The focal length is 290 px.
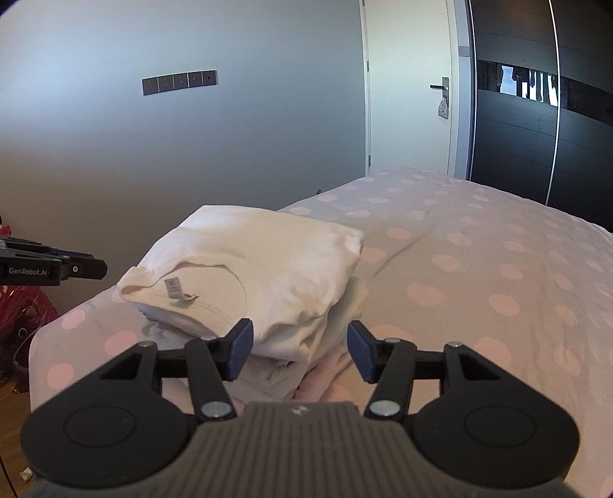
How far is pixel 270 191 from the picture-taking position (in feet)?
6.374

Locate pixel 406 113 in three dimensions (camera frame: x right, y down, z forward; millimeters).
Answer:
(886, -1248, 2132)

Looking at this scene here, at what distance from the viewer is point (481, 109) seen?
5.543 feet

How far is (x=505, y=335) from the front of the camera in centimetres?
40.4

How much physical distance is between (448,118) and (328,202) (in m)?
1.672

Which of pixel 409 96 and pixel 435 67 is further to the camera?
pixel 409 96

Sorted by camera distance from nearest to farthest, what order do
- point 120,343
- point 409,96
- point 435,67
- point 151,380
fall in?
1. point 151,380
2. point 120,343
3. point 435,67
4. point 409,96

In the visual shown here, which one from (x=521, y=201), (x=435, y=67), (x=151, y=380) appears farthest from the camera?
(x=435, y=67)

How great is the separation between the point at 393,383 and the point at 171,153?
62.99 inches

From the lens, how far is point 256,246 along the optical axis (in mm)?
341

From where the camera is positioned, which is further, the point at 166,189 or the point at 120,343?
the point at 166,189

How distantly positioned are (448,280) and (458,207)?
49.9 cm

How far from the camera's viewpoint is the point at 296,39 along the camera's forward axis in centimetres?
158.4

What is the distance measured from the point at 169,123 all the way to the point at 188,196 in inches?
17.33

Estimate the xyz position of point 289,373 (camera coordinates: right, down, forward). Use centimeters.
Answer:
(-1.4, 11.6, 27.5)

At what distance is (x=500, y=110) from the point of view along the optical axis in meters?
1.580

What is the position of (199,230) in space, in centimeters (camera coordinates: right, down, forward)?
(-15.1, -4.2, 39.8)

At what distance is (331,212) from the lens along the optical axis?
0.907 metres

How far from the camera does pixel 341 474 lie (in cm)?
3.8

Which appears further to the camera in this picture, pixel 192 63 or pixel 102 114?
pixel 192 63

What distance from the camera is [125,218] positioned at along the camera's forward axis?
129.8 cm

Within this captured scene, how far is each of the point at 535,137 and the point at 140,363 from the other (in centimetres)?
243.2

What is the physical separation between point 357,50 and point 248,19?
3.794 feet
